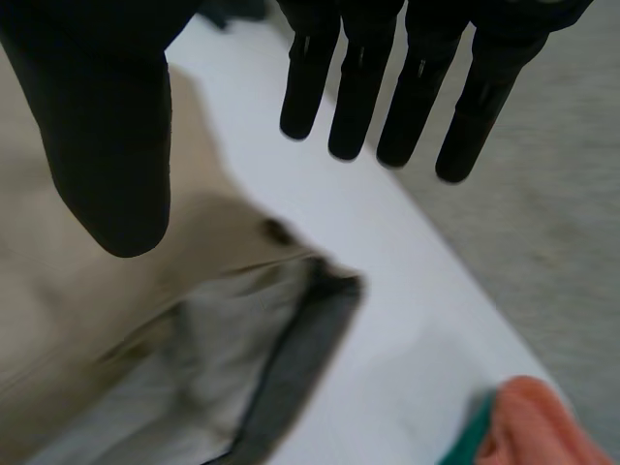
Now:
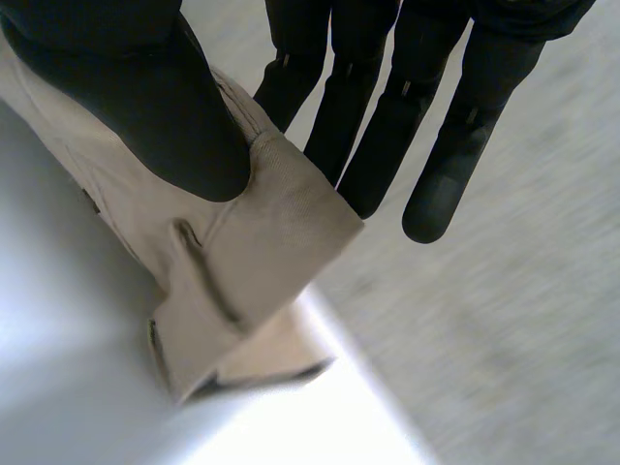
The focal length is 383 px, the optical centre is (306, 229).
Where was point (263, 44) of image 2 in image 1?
out of view
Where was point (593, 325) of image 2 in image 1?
out of view
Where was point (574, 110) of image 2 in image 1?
out of view
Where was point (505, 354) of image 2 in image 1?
[583, 218]
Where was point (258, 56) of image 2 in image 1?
out of view
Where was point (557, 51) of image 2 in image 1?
out of view
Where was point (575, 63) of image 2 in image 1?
out of view
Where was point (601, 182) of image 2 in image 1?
out of view
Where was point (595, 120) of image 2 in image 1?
out of view
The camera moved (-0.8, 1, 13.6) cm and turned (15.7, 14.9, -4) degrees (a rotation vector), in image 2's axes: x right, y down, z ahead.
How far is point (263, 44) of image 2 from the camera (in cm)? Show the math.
In image 1: out of view, so can't triangulate
Depth ~ 63.9 cm
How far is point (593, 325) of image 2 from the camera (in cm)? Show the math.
In image 1: out of view, so can't triangulate
Depth ~ 46.5 cm
